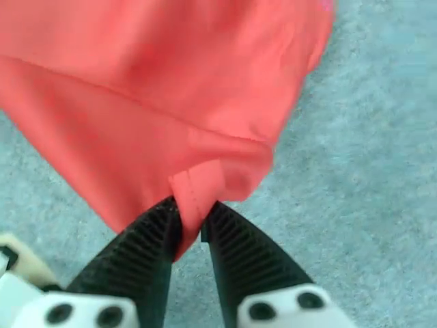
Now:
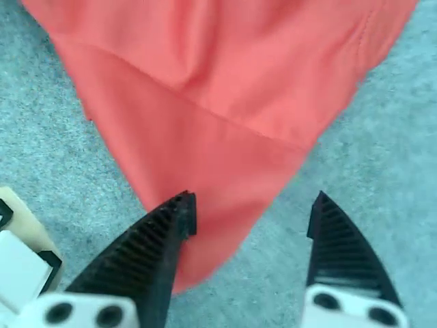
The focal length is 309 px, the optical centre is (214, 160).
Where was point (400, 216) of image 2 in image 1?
[369, 216]
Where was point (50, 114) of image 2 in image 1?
[34, 169]
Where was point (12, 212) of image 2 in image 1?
[17, 255]
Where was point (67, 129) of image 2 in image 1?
[51, 180]
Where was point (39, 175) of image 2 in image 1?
[34, 222]
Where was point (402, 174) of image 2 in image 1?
[362, 178]
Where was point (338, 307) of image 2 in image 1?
on the gripper
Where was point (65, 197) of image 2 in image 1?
[60, 237]
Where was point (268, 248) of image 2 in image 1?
hidden
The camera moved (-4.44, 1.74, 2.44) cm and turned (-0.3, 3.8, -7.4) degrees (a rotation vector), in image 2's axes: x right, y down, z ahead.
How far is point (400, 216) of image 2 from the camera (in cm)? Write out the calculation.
Match in image 1: (369, 216)
Lens distortion: small
With the camera's turn undone = (369, 216) rotated by (0.3, -3.8, 7.4) degrees = (336, 230)
Disparity in x = 336 - 400 = -64 px
Pixels from centre = 336 - 214 = 122 px
Depth = (focal length * move right - pixels from centre * move ahead) / disparity = (309 * (-4.44) - 122 * 2.44) / (-64) = (-1371.96 - 297.68) / (-64) = -1669.64 / (-64) = 26.1 cm
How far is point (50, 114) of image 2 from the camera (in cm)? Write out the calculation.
Match in image 1: (34, 169)
Lens distortion: small
With the camera's turn undone = (34, 169) rotated by (0.3, -3.8, 7.4) degrees = (6, 142)
Disparity in x = 6 - 50 = -44 px
Pixels from centre = 6 - 214 = -208 px
Depth = (focal length * move right - pixels from centre * move ahead) / disparity = (309 * (-4.44) - (-208) * 2.44) / (-44) = (-1371.96 - (-507.52)) / (-44) = -864.44 / (-44) = 19.6 cm
